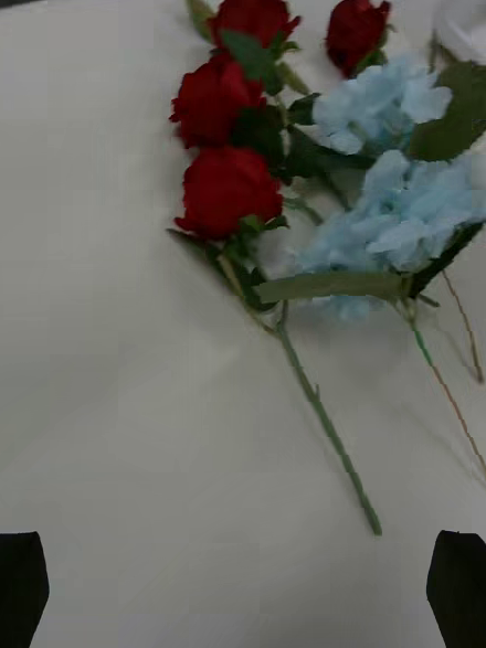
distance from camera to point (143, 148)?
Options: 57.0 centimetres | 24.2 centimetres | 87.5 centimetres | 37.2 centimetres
37.2 centimetres
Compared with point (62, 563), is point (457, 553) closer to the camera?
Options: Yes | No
Yes
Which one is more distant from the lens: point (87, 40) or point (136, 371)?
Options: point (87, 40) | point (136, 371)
point (87, 40)
